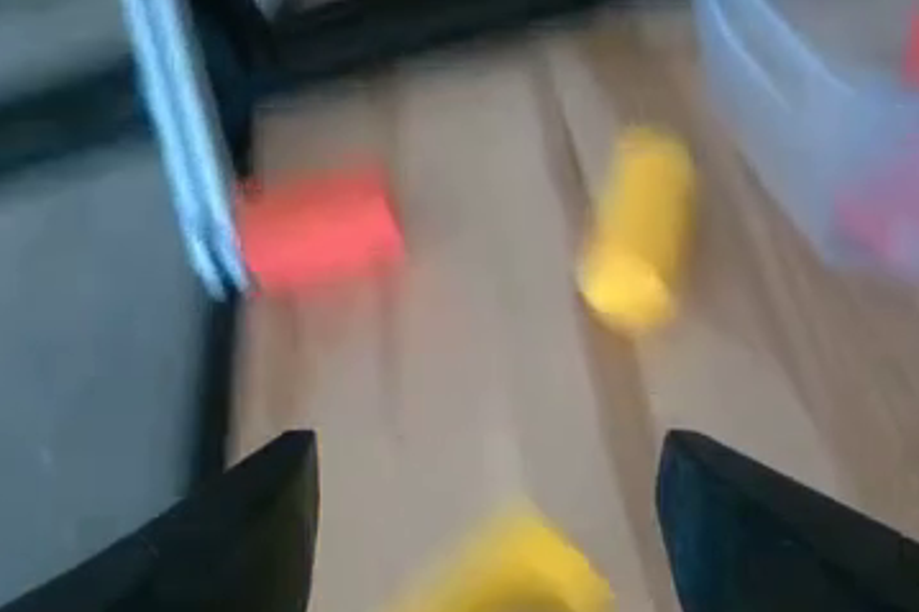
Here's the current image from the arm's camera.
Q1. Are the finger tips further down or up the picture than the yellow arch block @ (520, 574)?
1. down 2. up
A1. 2

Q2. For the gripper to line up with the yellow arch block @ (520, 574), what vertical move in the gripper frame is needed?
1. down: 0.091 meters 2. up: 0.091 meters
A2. 1

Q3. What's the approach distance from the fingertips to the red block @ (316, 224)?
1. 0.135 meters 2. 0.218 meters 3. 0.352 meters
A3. 2

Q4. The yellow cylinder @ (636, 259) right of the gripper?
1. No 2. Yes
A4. 2

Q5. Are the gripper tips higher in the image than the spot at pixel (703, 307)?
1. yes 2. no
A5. 2

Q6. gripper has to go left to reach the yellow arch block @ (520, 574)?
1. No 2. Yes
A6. 1

